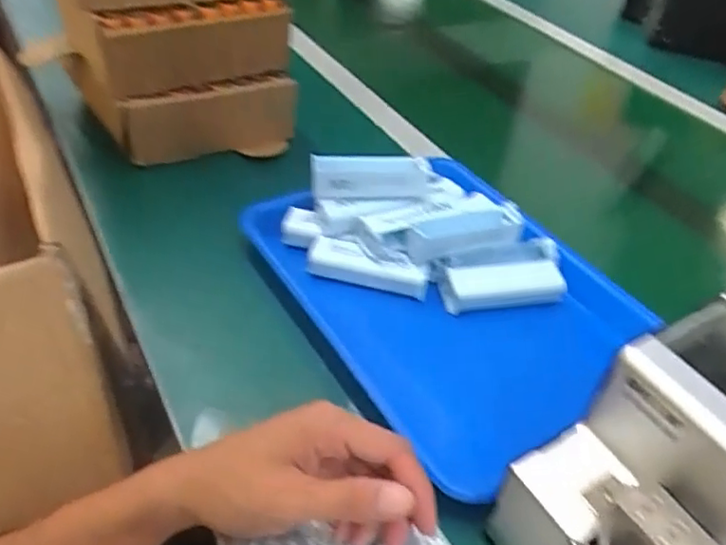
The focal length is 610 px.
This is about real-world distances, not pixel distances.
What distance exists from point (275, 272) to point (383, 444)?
0.217 m

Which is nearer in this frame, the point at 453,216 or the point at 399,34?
the point at 453,216

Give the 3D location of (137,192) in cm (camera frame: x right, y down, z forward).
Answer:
(-24.2, -8.6, 65.7)

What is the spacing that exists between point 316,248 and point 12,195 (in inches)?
13.07

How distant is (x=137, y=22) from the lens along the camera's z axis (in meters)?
0.557

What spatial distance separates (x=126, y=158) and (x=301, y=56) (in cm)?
38.5

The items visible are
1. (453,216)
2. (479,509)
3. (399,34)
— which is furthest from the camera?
(399,34)

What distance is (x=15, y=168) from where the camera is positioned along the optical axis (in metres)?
0.620

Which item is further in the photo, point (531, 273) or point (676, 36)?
point (676, 36)

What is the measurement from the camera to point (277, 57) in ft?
2.198

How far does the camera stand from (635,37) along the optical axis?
3.549ft

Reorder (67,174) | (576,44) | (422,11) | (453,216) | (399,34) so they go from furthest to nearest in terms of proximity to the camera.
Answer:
(422,11)
(399,34)
(576,44)
(67,174)
(453,216)

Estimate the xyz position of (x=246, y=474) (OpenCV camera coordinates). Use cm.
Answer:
(-6.2, 10.7, 32.6)

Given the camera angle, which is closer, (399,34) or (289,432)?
(289,432)

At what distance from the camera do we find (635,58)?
1093mm

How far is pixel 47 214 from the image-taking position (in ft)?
2.038

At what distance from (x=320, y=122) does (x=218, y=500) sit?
0.622m

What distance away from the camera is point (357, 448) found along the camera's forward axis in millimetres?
337

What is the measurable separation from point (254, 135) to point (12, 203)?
25.9 centimetres

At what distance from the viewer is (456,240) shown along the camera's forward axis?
0.516m

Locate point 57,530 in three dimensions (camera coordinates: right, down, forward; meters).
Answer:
(-0.175, 0.147, 0.351)

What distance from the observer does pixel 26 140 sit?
60.9 cm

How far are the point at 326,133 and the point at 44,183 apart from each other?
0.374 metres
